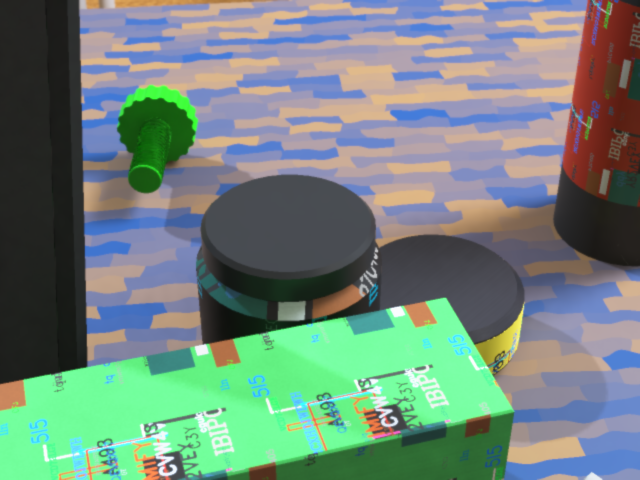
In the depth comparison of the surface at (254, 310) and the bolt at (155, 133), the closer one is the surface at (254, 310).
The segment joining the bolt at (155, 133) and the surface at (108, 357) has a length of 16.1 centimeters.
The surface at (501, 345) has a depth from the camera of 51.7 centimeters.
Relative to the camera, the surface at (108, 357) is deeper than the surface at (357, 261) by 11.8 centimeters.
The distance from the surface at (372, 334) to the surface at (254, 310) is 4.9 centimeters.
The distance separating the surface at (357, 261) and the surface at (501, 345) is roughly 12.4 centimeters.
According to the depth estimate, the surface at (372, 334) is 40.4 centimeters from the camera.
